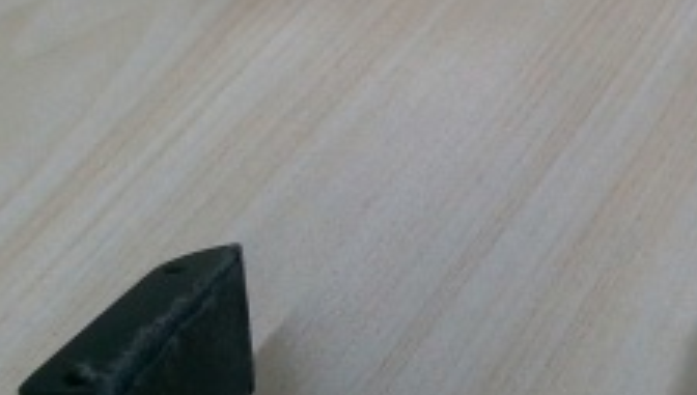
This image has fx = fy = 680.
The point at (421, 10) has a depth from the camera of 14.1 cm.
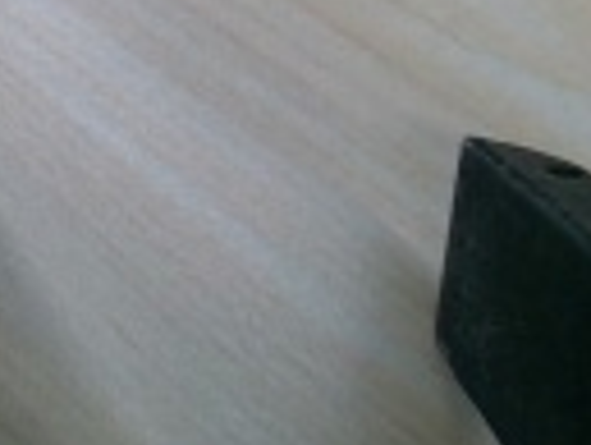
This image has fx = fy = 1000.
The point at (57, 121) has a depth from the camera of 11.4 cm.
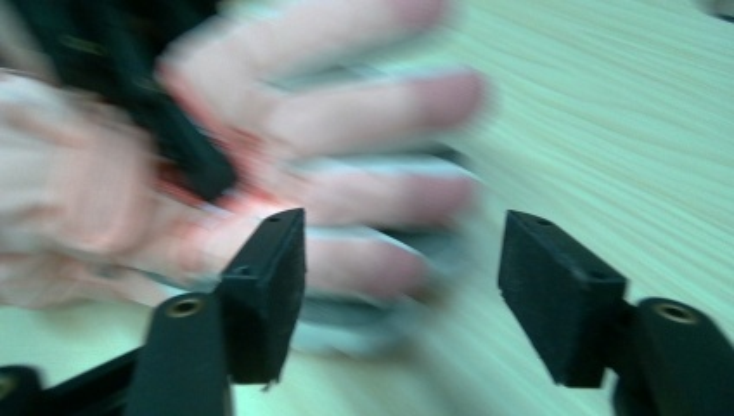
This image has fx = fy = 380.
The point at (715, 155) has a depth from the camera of 19.4 cm.
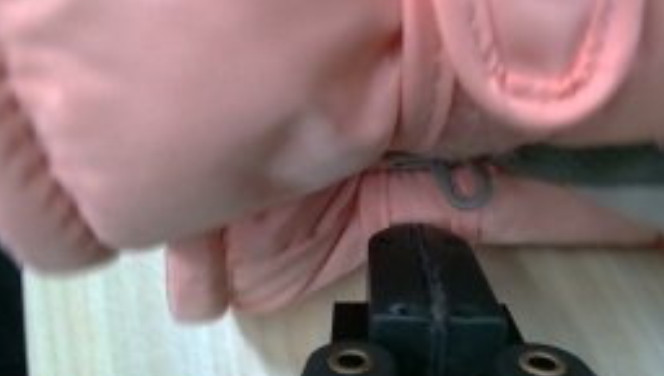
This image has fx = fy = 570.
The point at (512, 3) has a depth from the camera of 7.9 cm.
